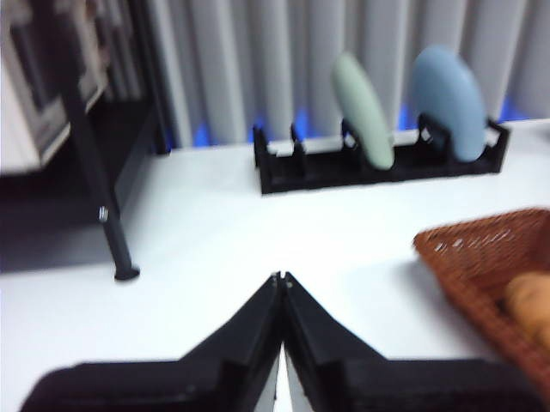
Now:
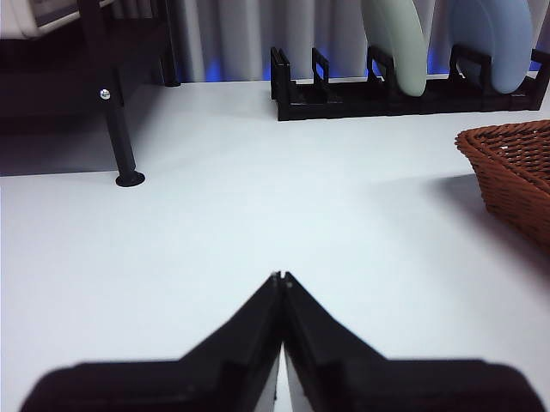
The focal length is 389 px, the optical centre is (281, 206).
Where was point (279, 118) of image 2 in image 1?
[263, 192]
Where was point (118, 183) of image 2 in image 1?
[116, 278]
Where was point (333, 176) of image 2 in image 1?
[310, 261]
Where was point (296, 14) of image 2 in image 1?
[276, 83]
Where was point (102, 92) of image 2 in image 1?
[100, 213]
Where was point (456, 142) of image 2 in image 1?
[414, 243]
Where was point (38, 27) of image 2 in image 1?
[40, 159]
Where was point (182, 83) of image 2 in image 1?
[172, 150]
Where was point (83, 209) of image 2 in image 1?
[86, 312]
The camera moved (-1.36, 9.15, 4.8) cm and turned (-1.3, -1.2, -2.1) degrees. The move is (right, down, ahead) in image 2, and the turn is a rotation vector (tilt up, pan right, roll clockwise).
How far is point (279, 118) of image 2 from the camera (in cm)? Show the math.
Match in image 1: (263, 192)
Lens distortion: small
With the camera's turn undone = (263, 192) rotated by (1.3, 1.2, 2.1) degrees = (272, 183)
Shift in y = 183 − 118 = 65 px
Pixels from centre = 183 − 206 = -23 px
Depth = (focal length × move down − pixels from centre × move ahead) ÷ shift = (389 × 9.15 − (-23) × 4.8) ÷ 65 = (3559.35 − (-110.4)) ÷ 65 = 3669.75 ÷ 65 = 56.5 cm
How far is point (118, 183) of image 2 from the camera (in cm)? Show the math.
Match in image 1: (116, 278)
Lens distortion: small
With the camera's turn undone = (116, 278) rotated by (1.3, 1.2, 2.1) degrees = (124, 262)
Shift in y = 262 − 183 = 79 px
Pixels from centre = 262 − 206 = 56 px
Depth = (focal length × move down − pixels from centre × move ahead) ÷ shift = (389 × 9.15 − 56 × 4.8) ÷ 79 = (3559.35 − 268.8) ÷ 79 = 3290.55 ÷ 79 = 41.7 cm
